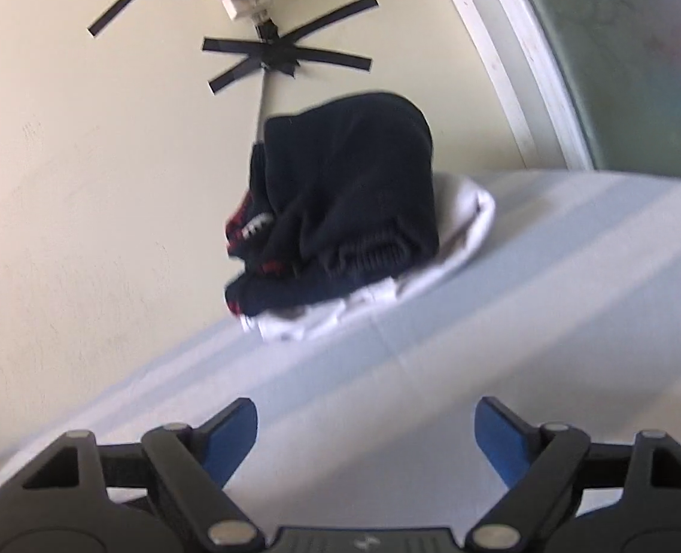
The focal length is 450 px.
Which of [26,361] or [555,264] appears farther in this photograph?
[26,361]

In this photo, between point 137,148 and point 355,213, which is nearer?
point 355,213

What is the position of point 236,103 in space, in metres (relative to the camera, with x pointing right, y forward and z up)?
(-0.123, 0.485, 0.203)

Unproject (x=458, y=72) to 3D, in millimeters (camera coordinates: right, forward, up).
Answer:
(145, 512, 263)

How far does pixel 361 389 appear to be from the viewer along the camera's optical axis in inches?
10.35

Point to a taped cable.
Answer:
[285,53]

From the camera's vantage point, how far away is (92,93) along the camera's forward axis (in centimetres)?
44.9

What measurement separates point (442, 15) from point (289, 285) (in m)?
0.414

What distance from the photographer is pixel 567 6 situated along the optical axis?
37.0cm

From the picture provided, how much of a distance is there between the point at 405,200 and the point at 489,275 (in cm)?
8.4

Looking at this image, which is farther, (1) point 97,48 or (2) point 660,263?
(1) point 97,48

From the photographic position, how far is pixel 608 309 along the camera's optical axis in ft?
0.685

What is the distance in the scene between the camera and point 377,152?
0.308 m

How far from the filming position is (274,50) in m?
0.469

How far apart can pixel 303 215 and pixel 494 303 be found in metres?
0.146

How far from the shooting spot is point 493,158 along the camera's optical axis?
548 millimetres

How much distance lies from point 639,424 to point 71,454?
18.6 centimetres

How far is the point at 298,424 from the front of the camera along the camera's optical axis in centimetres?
26.1
